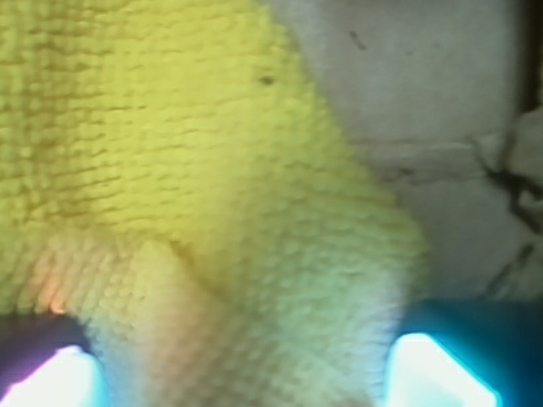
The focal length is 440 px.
Operator: depth from camera for the spot at pixel (103, 387)
A) 31.1 centimetres
B) 17.5 centimetres
C) 9.9 centimetres
D) 5.5 centimetres
Robot: D)
Operator: How far into the scene is the spot at pixel (63, 214), counting from the camera?
A) 2.9 centimetres
B) 10.1 centimetres
C) 5.4 centimetres
Robot: C)
Operator: The spot at pixel (63, 214) to the spot at pixel (179, 348), how far in cm?
Robot: 2.2 centimetres
Operator: I want to know how far the spot at pixel (179, 348) is from the camera.
A) 9.9 centimetres
B) 5.4 centimetres
C) 2.9 centimetres
D) 18.2 centimetres
Robot: B)
